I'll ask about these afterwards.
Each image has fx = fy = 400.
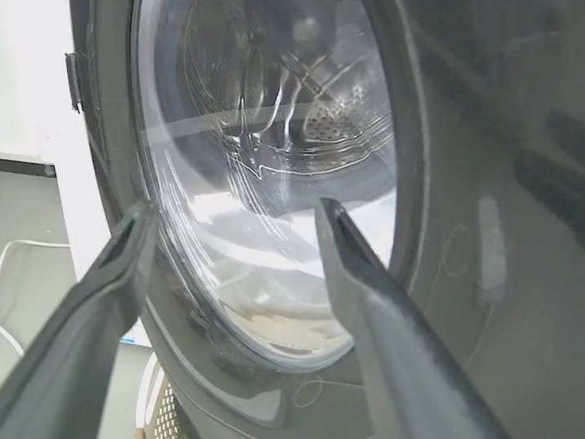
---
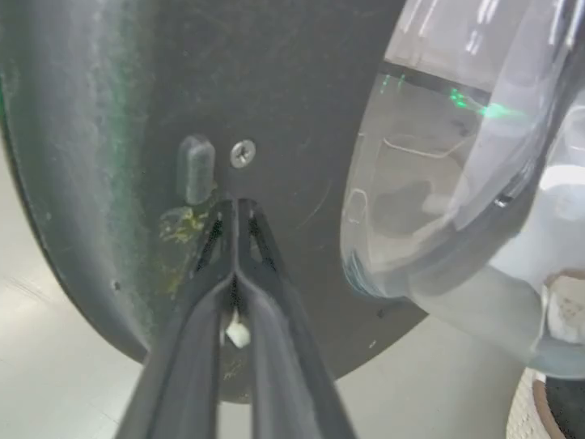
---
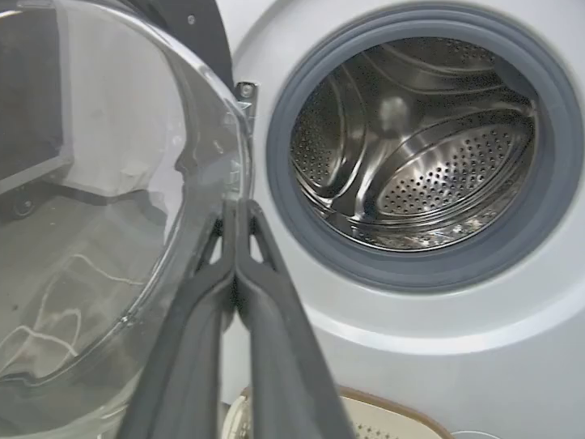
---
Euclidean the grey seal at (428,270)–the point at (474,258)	0.055 m
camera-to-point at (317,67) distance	0.433 m
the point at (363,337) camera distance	0.557 m
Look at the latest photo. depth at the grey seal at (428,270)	0.522 m
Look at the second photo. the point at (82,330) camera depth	0.647 m
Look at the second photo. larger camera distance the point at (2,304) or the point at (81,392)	the point at (2,304)
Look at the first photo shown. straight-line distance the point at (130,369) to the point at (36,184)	0.742 m
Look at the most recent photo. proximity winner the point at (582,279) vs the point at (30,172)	the point at (30,172)
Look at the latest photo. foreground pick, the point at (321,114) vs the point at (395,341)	the point at (395,341)
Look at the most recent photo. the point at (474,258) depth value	0.499 m
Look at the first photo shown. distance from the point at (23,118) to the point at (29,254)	0.446 m
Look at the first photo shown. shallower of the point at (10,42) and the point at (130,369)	the point at (130,369)
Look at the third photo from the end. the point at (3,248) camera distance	0.833 m
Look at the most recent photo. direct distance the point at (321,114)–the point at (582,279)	0.503 m
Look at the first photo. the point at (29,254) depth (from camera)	0.828 m
